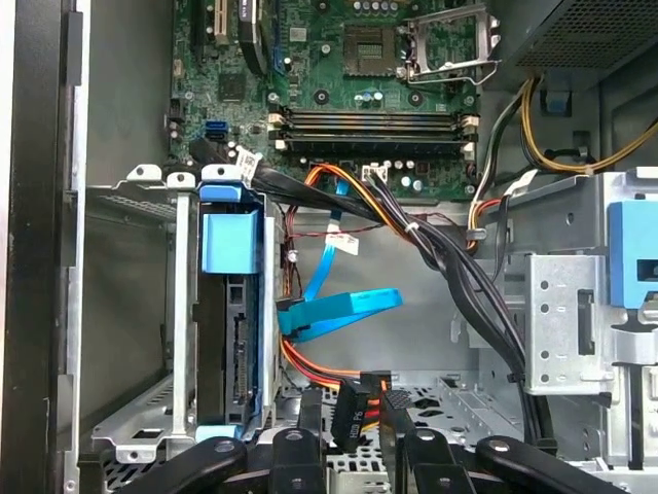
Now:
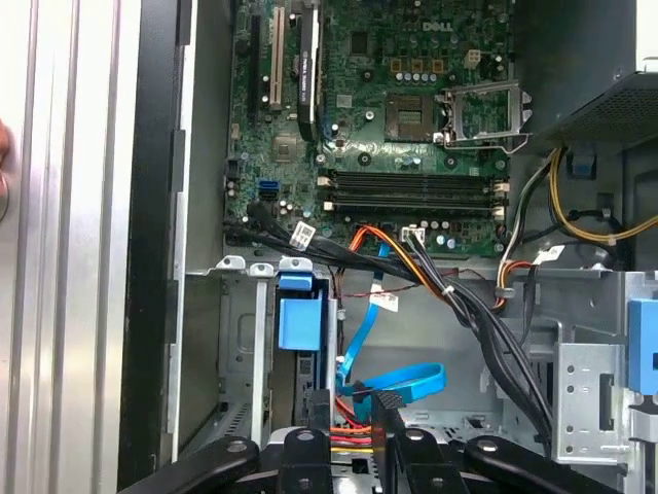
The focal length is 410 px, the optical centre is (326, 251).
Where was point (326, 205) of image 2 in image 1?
[278, 143]
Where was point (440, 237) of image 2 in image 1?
[405, 178]
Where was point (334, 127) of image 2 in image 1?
[287, 60]
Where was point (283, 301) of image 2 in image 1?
[206, 216]
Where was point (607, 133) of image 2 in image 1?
[581, 54]
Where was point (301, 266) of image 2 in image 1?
[228, 174]
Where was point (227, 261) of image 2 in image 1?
[140, 171]
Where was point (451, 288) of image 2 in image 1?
[416, 225]
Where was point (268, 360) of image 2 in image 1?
[193, 289]
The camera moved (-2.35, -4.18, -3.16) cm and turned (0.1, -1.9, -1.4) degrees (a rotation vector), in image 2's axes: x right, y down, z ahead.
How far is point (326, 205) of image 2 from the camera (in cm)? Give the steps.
Match in image 1: (278, 143)
Lens distortion: small
Without the rotation = (278, 143) rotated by (-0.1, 1.9, 1.4) degrees = (294, 143)
Disparity in y = 143 − 205 = -62 px
Pixels from centre = 143 − 251 = -108 px
Depth = (focal length × move down − pixels from centre × move ahead) ÷ disparity = (410 × (-4.18) − (-108) × (-3.16)) ÷ (-62) = (-1713.8 − 341.28) ÷ (-62) = -2055.08 ÷ (-62) = 33.1 cm
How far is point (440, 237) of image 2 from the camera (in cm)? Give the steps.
Match in image 1: (405, 178)
Lens distortion: small
Without the rotation = (405, 178) rotated by (-0.1, 1.9, 1.4) degrees = (421, 180)
Disparity in y = 180 − 237 = -57 px
Pixels from centre = 180 − 251 = -71 px
Depth = (focal length × move down − pixels from centre × move ahead) ÷ disparity = (410 × (-4.18) − (-71) × (-3.16)) ÷ (-57) = (-1713.8 − 224.36) ÷ (-57) = -1938.16 ÷ (-57) = 34.0 cm
